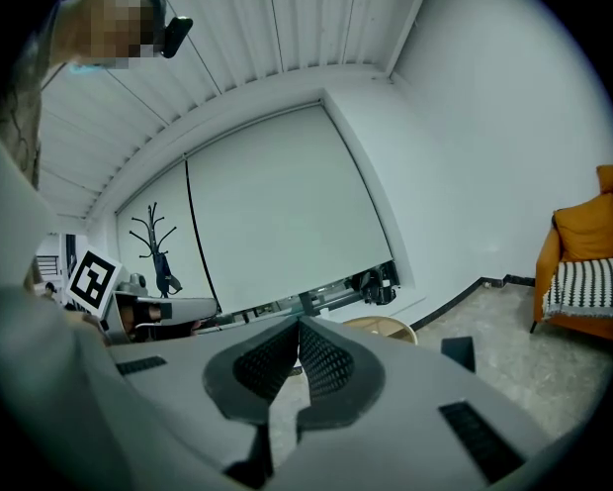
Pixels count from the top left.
- please estimate depth for the spot at (382, 328)
Report lengths in metres.
= 0.84
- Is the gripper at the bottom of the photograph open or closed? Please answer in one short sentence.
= The gripper appears to be closed or very nearly closed, with its fingertips meeting.
- Which of the spot at pixel (291, 284) and the spot at pixel (182, 306) is at the front, depth-wise?
= spot at pixel (182, 306)
- In this picture, how far from the camera is the spot at pixel (384, 197), in metres?
= 1.14
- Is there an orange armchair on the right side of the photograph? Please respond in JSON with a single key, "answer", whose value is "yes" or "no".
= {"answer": "yes"}
- What's the distance from my viewpoint to the spot at pixel (353, 190), in metres?
= 1.31
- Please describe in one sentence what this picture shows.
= The picture shows a wide-angle view, from a camera mounted on a gripper, of a white-walled room with large pale blinds, a dark coat stand, a black-and-white square marker, and an orange seat draped with a patterned black-and-white cloth.
